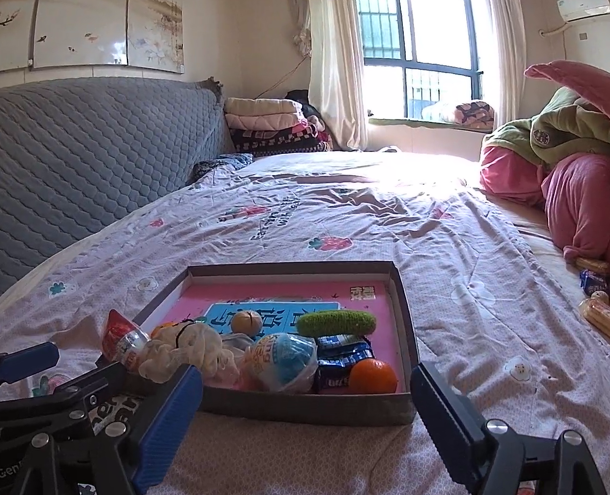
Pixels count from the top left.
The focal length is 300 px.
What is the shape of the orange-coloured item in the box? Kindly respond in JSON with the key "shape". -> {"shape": "round"}
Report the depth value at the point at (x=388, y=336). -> 28.3 cm
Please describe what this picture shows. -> The picture shows a shallow box of assorted small items resting on a bed with a patterned sheet, with robotic gripper parts in the foreground and a bright, curtained window in the background.
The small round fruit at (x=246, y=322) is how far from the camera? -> 28.3 cm
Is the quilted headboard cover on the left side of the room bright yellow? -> No, it is grey.
